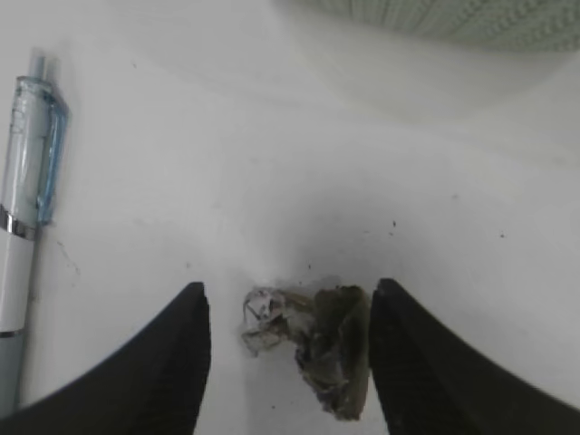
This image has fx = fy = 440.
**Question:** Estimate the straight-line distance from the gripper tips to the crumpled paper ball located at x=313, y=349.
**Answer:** Looks like 0.6 inches.

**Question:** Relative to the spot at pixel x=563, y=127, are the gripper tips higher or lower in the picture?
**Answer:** The gripper tips are lower in the picture.

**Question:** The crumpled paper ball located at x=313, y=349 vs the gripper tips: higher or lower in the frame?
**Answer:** In the frame, the crumpled paper ball located at x=313, y=349 appears lower than the gripper tips.

